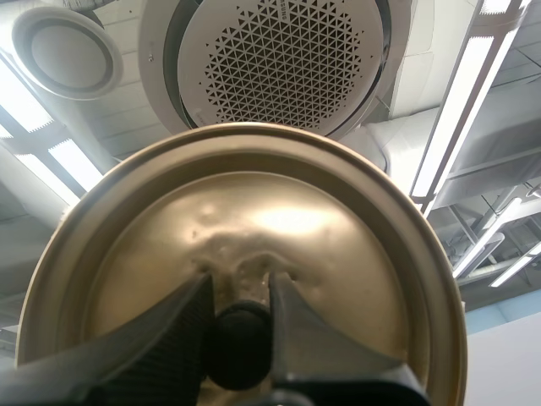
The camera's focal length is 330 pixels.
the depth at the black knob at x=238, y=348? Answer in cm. 11.4 cm
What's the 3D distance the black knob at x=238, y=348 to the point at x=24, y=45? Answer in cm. 122.7 cm
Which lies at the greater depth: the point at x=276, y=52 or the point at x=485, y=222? the point at x=485, y=222
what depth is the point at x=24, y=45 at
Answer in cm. 95.8 cm
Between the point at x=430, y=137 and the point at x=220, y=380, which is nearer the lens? the point at x=220, y=380
